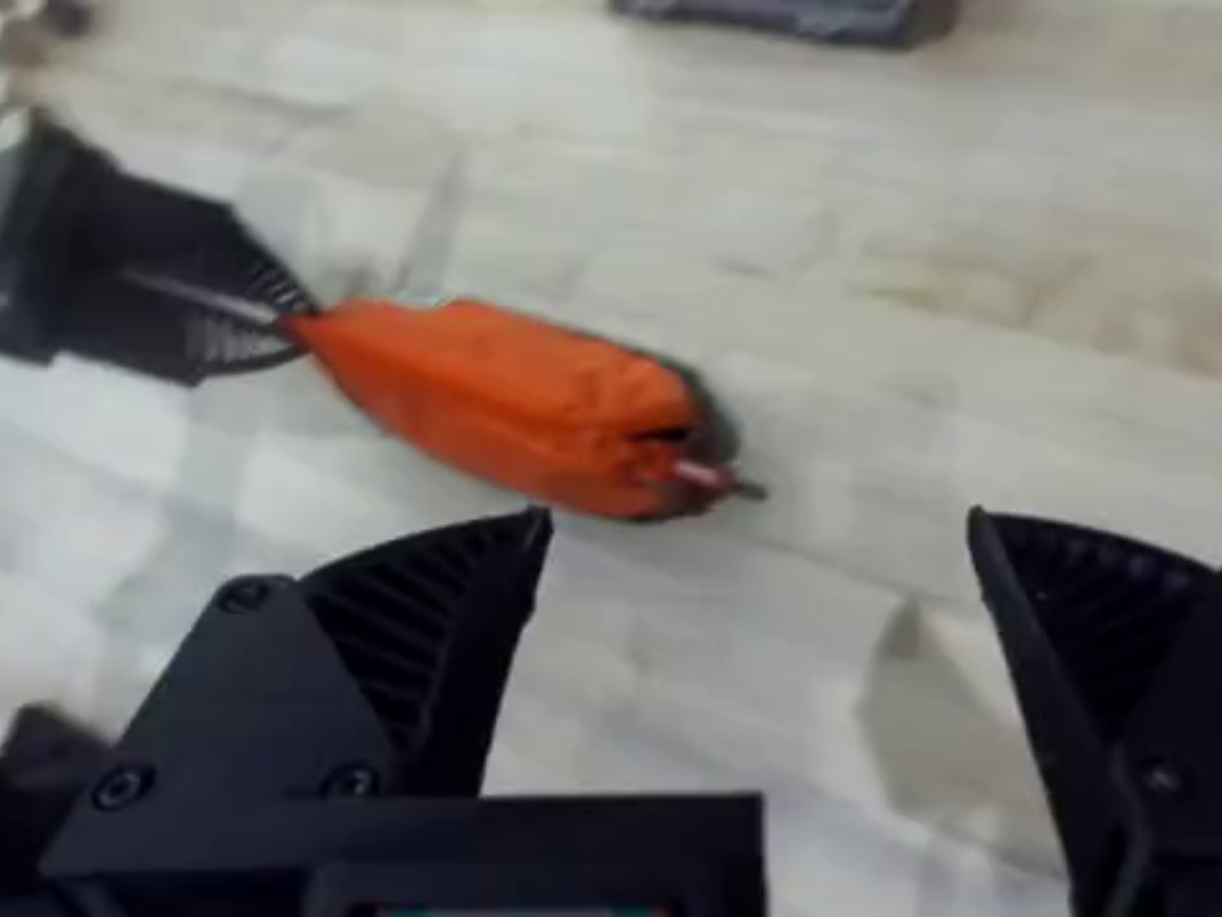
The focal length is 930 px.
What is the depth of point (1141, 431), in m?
0.411
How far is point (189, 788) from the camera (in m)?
0.107
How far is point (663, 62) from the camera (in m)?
0.547
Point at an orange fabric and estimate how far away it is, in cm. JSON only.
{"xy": [518, 396], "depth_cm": 41.4}
